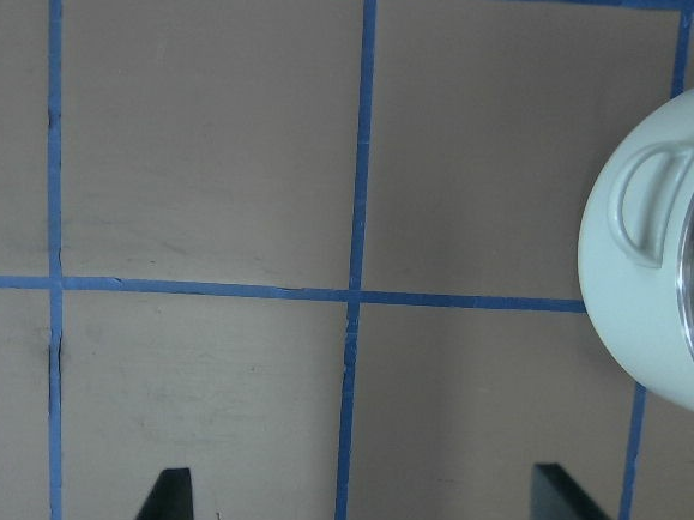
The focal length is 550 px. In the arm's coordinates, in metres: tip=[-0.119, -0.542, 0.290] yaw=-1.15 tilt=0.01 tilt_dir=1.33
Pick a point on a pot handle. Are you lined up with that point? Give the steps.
Pot handle: at (650, 259)
Spot straight below the gripper: (332, 315)
Offset right in the picture ≈ 0.190 m
Offset up in the picture ≈ 0.051 m
Picture right, in the arm's axes = (cos(yaw), sin(yaw)) = (cos(-1.15), sin(-1.15)) = (0.408, -0.913)
Picture up, in the arm's axes = (-sin(yaw), cos(yaw)) = (0.913, 0.408)
Move = offset right × picture right + offset up × picture up = 0.190 × (0.408, -0.913) + 0.051 × (0.913, 0.408) = (0.124, -0.153) m
New position = tip + move = (-0.119, -0.542) + (0.124, -0.153) = (0.005, -0.695) m
Distance to move = √(0.124² + (-0.153)²) = 0.197 m
Lined up (within 0.02 m)? 0.197 ≥ 0.02, so no
